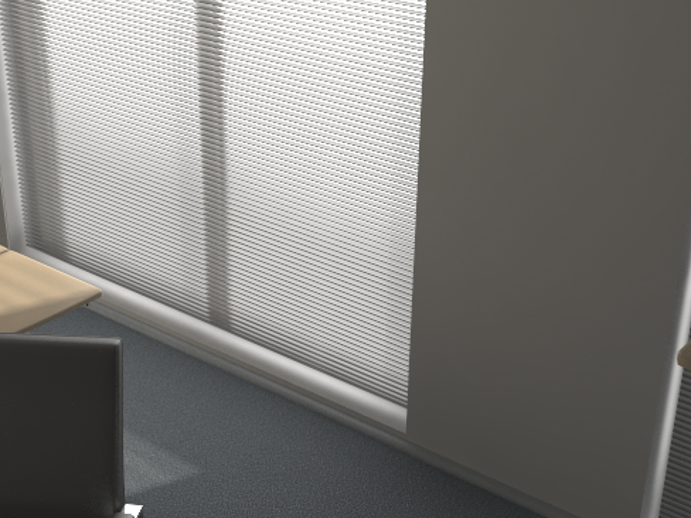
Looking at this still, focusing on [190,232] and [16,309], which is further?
[190,232]

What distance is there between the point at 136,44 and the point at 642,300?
1959mm

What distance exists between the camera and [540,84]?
332cm

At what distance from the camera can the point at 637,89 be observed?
316 centimetres

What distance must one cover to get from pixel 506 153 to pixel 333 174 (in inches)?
27.1

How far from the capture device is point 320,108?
3.90 meters

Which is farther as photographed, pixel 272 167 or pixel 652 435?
pixel 272 167

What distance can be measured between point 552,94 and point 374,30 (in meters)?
0.63

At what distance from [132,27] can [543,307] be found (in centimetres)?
174

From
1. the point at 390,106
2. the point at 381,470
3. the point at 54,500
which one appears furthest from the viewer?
the point at 381,470

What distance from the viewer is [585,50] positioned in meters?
3.21

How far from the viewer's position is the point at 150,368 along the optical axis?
4498 mm

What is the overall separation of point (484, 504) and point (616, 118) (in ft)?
4.22

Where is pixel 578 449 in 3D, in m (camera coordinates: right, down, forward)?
(0.67, 0.55, 3.67)

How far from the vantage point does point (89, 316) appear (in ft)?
15.9

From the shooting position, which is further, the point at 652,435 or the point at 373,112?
the point at 373,112

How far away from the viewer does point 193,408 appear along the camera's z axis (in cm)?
427

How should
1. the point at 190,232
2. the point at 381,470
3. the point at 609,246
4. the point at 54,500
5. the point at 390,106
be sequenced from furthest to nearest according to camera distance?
1. the point at 190,232
2. the point at 381,470
3. the point at 390,106
4. the point at 609,246
5. the point at 54,500

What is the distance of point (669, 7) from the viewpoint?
304 centimetres

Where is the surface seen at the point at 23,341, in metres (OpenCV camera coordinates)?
(-0.68, 0.18, 2.61)

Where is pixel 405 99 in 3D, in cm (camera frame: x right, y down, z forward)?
(17, -46, 368)

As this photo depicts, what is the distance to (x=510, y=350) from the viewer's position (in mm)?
3690

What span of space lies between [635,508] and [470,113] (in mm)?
1208
